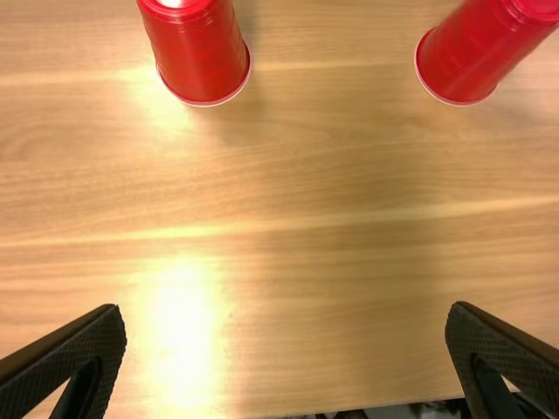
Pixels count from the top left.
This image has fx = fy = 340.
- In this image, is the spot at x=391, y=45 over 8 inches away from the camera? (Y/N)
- Y.
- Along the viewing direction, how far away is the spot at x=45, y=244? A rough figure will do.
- 13 inches.
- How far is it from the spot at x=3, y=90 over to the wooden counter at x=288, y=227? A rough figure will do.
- 12 inches.
